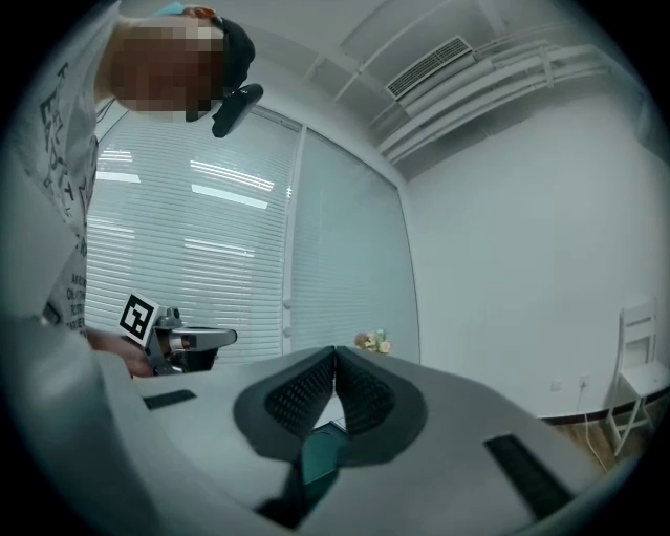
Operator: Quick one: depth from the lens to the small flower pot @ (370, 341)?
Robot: ~54.4 centimetres.
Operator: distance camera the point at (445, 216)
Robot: ~132.2 centimetres.
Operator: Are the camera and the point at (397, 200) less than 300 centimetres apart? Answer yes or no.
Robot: Yes.
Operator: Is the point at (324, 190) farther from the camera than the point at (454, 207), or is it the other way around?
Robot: The point at (454, 207).
